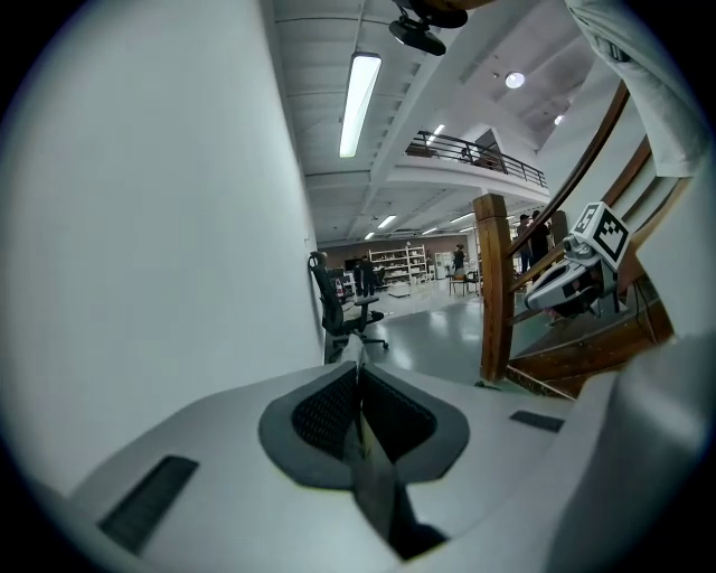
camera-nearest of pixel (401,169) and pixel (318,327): pixel (318,327)
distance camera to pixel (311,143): 1.69 m
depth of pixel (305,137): 1.54 m
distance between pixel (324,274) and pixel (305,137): 1.64 m
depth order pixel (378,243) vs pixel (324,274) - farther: pixel (378,243)
